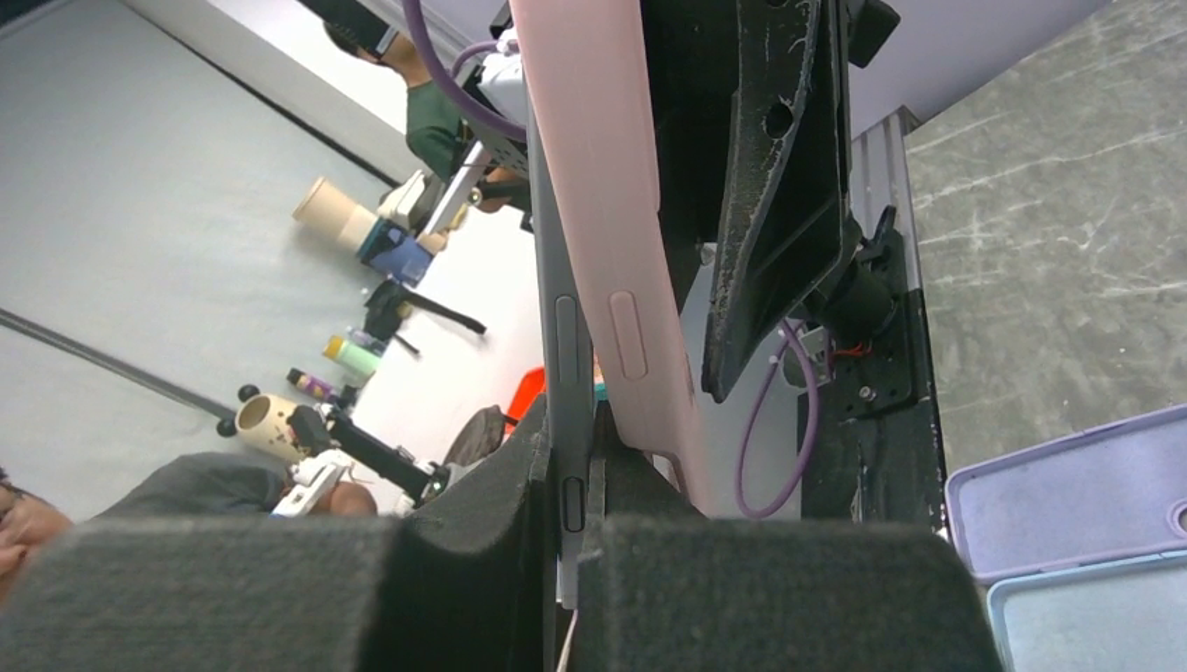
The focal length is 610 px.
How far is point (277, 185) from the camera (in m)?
2.843
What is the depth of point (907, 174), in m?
0.632
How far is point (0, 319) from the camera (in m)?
2.088
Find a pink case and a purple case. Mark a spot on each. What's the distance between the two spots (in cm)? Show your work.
Pink case: pixel (583, 52), depth ≈ 6.9 cm
Purple case: pixel (1070, 504), depth ≈ 35.0 cm
Difference across the image ≈ 30.4 cm
Depth difference = 35.0 - 6.9 = 28.1 cm
Total distance = √(difference across the image² + depth difference²) = √(30.4² + 28.1²) = 41.4 cm
